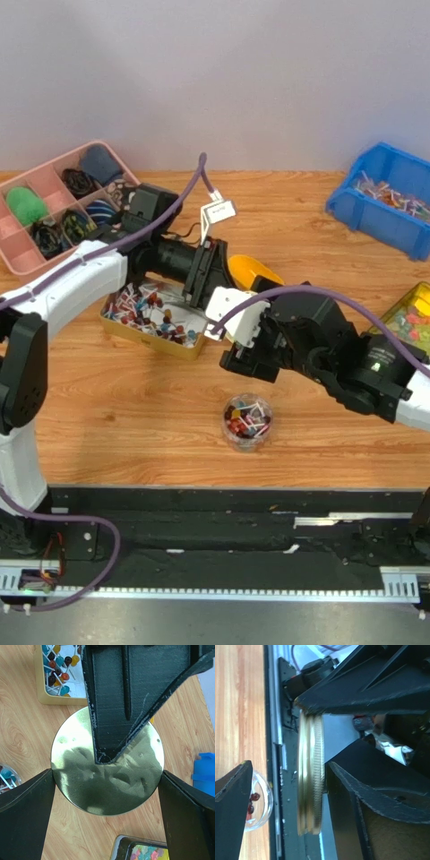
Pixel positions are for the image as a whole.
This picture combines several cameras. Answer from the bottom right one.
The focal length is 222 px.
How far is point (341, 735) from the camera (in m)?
0.763
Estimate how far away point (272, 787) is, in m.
0.456
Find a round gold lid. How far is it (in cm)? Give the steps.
Location: (309, 773)
Endpoints: (310, 833), (311, 714)
Size in the image = sqrt((311 - 310)^2 + (833 - 714)^2) = 119 px
True size: about 6.4 cm
Distance = focal length * true size / size in the image = 222 * 6.4 / 119 = 11.9 cm
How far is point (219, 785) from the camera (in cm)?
9.9
